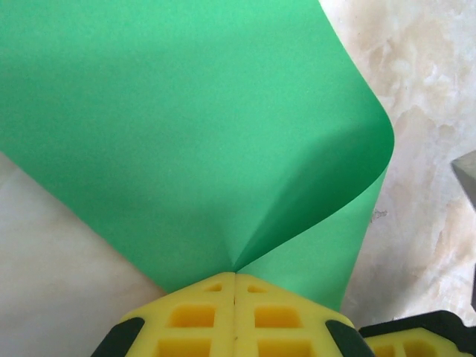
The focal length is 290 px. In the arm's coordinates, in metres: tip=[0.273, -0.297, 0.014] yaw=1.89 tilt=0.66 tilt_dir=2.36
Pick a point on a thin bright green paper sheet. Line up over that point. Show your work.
Thin bright green paper sheet: pixel (213, 133)
Going straight down, the gripper lands at: (234, 287)
Error right in the image ≈ -0.007 m
Error up in the image ≈ 0.049 m
Image right, in the arm's axes = (cos(yaw), sin(yaw)) = (cos(1.89), sin(1.89)) = (-0.314, 0.949)
Image up, in the arm's axes = (-sin(yaw), cos(yaw)) = (-0.949, -0.314)
Move = error right · image right + error up · image up = -0.007 · (-0.314, 0.949) + 0.049 · (-0.949, -0.314) = (-0.044, -0.022) m
Target = tip + move = (0.273, -0.297) + (-0.044, -0.022) = (0.229, -0.319) m
Distance to move = √((-0.044)² + (-0.022)²) = 0.049 m
Already lined up (within 0.02 m)? 0.049 ≥ 0.02, so no
